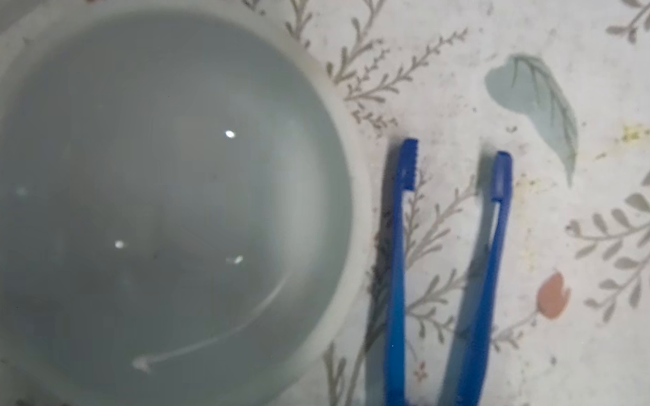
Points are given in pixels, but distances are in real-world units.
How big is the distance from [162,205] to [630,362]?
10.0 cm

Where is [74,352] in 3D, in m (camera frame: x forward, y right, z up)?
(0.090, -0.040, -0.023)

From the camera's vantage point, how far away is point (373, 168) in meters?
0.099

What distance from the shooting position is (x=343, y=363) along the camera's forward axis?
10.2cm

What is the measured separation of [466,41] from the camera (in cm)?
9.5

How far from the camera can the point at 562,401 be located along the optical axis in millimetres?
94

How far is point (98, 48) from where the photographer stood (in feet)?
0.285

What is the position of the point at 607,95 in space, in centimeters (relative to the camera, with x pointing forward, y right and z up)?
(9.0, 6.1, 2.2)

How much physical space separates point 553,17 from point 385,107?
0.041 meters

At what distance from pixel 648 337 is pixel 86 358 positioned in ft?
0.353

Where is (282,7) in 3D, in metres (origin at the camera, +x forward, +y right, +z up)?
(0.102, -0.008, 0.039)

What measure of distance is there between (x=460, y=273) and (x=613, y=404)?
42 millimetres

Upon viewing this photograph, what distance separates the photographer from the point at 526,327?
94mm

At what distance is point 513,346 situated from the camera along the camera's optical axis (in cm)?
9.5

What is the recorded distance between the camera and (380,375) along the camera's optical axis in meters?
0.100

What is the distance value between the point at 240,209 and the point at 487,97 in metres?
0.055

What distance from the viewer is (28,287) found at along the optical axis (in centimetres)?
9.1

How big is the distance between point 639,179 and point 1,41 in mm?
138
